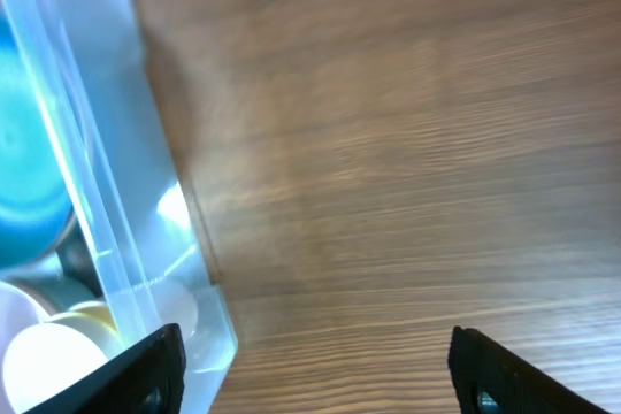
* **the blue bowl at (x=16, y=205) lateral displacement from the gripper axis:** Left: 11 inches
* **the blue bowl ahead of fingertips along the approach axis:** 9 inches
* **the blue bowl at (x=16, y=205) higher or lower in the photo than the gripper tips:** Higher
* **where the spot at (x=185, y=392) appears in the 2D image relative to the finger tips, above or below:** Below
